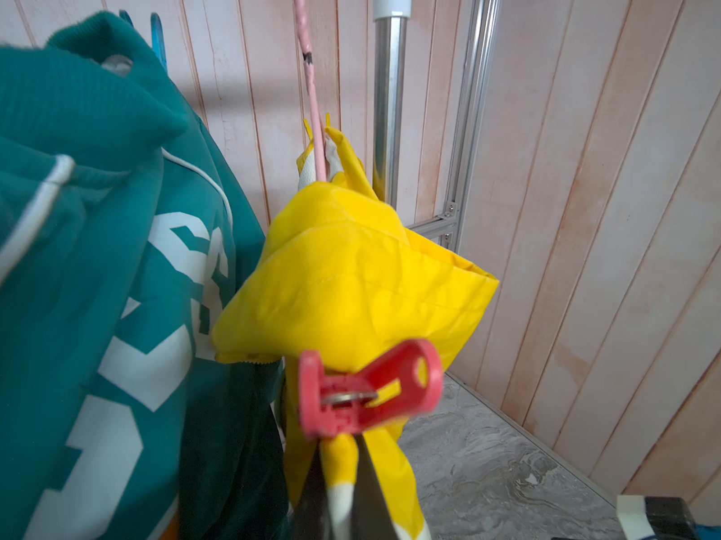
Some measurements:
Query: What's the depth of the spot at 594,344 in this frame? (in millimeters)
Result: 577 millimeters
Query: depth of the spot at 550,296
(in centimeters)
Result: 61.4 centimeters
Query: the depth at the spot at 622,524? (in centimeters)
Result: 26.9 centimeters
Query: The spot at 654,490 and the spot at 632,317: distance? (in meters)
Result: 0.305 meters
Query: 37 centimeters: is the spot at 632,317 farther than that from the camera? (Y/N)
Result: Y
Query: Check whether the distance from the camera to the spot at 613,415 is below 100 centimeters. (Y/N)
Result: Y
